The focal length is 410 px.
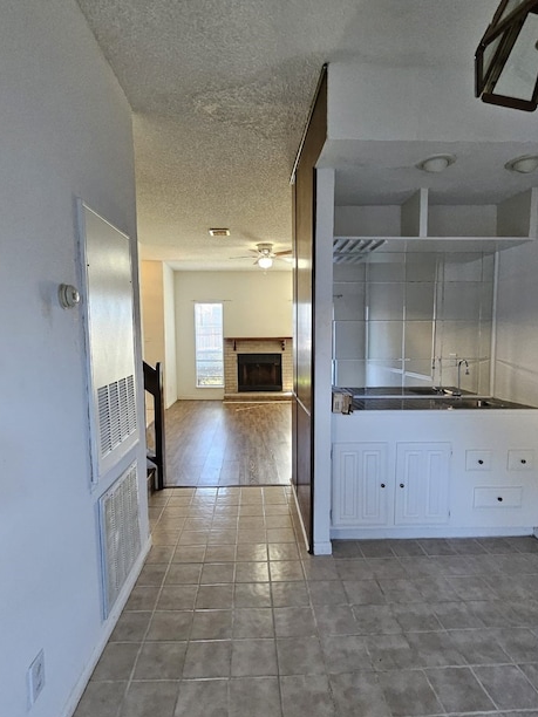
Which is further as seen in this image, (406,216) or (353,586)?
(406,216)

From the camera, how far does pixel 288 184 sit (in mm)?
3631

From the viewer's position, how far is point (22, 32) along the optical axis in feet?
4.08

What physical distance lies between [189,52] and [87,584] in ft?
7.74

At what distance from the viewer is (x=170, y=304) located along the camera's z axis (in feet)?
25.7

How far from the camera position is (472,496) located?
2648 millimetres

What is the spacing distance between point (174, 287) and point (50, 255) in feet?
22.7

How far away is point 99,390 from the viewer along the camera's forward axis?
5.76 feet

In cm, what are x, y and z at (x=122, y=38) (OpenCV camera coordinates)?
(-64, -138, 183)

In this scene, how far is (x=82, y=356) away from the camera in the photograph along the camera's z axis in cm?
161

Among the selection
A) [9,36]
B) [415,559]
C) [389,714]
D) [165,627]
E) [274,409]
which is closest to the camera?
[9,36]

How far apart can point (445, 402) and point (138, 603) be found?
2339mm

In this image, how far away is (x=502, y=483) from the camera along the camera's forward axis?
264 centimetres

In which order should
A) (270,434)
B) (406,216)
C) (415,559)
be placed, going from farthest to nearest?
(270,434) → (406,216) → (415,559)

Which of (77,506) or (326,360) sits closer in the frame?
(77,506)

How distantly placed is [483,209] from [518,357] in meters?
1.18

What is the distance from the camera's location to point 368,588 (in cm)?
213

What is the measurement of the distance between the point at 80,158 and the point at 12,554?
4.75ft

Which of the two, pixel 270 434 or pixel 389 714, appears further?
pixel 270 434

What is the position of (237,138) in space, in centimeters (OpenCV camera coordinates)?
(-21, -144, 276)

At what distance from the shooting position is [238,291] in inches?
324

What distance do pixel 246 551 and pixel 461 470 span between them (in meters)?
1.49

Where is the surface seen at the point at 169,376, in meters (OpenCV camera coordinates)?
(-1.85, 0.36, 7.50)
